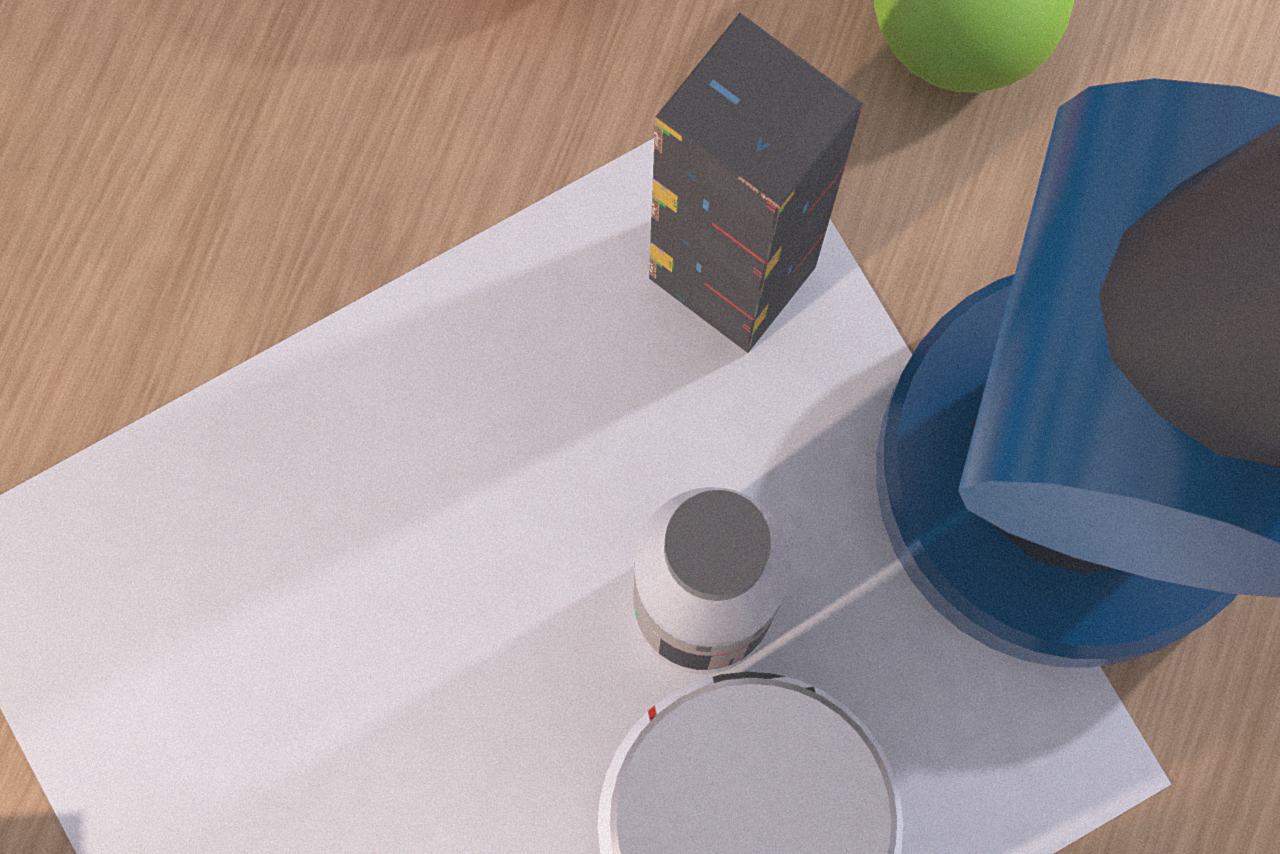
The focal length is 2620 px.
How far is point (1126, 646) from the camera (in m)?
0.84
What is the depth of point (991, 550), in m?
0.85
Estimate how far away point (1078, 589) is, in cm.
84.4
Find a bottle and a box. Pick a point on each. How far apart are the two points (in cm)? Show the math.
Bottle: at (709, 579), depth ~ 73.5 cm
Box: at (746, 180), depth ~ 71.6 cm
Gap across the image ~ 11.1 cm
Depth gap = 73.5 - 71.6 = 1.9 cm
Total distance = sqrt(gap across the image**2 + depth gap**2) = sqrt(11.1**2 + 1.9**2) = 11.3 cm
